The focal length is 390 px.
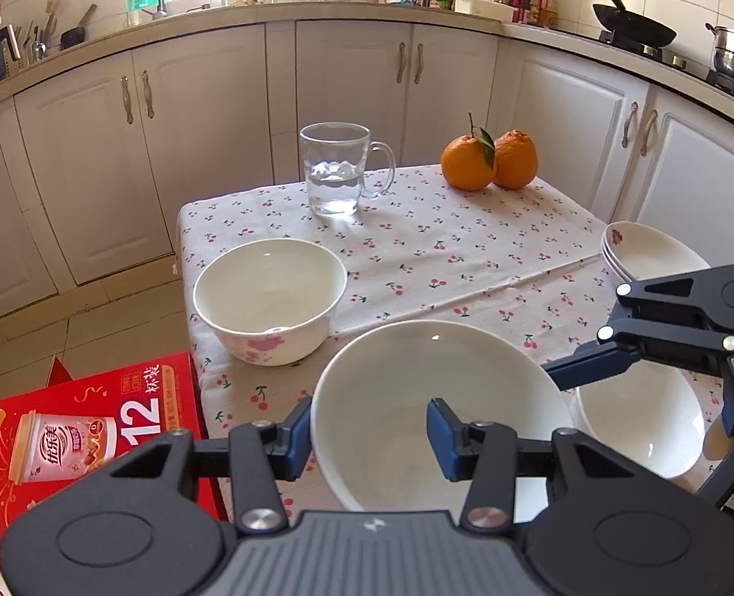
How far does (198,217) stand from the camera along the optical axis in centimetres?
43.8

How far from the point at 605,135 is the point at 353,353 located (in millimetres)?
1146

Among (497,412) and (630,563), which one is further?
(497,412)

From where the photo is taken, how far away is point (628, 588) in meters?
0.03

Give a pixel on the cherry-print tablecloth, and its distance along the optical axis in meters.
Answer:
(456, 258), 0.394 meters

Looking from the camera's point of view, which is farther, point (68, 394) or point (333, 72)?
point (333, 72)

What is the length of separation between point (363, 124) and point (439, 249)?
93.8 centimetres

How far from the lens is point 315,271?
11.97 inches

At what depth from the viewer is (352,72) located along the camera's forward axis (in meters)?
1.04

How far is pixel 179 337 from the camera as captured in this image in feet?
3.40

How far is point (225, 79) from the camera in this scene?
2.927ft

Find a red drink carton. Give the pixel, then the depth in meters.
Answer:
(69, 433), 0.237 meters

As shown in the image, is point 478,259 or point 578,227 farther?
point 578,227

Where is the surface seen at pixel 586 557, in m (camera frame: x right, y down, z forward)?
(0.033, 0.038, 0.040)

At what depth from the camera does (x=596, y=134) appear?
932 millimetres

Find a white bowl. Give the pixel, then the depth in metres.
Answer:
(387,407), 0.171 metres

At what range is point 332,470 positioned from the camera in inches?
4.84

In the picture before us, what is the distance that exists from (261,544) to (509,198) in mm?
555

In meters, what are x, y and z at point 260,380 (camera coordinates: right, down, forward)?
(-0.076, 0.058, 0.263)

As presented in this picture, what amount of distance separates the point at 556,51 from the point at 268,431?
1336mm
